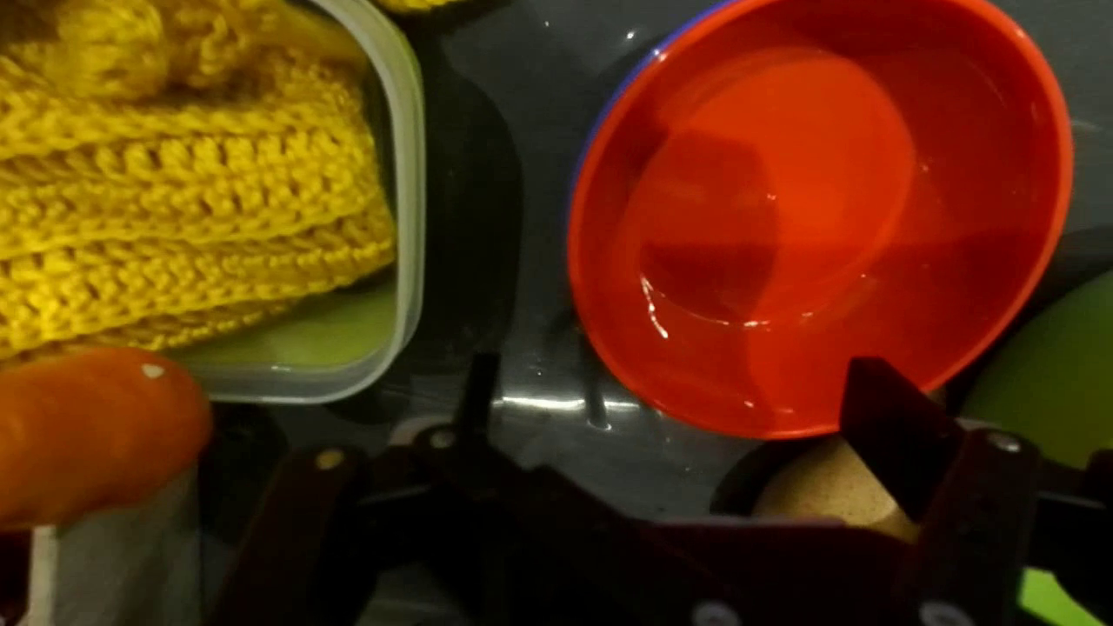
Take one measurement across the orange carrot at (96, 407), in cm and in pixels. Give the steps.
Real span ≈ 3.6 cm
Edge pixels: (88, 348), (111, 507)
Apparent span = √((111 − 88)² + (507 − 348)²) = 161 px
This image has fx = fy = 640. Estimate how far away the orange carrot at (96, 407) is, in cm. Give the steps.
Distance = focal length × real span ÷ apparent span = 640 × 3.6 ÷ 161 = 14.3 cm
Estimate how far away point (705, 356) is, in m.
0.230
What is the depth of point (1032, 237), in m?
0.187
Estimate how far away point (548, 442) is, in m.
0.277
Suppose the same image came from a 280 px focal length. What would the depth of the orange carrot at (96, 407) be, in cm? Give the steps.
Distance = focal length × real span ÷ apparent span = 280 × 3.6 ÷ 161 = 6.3 cm
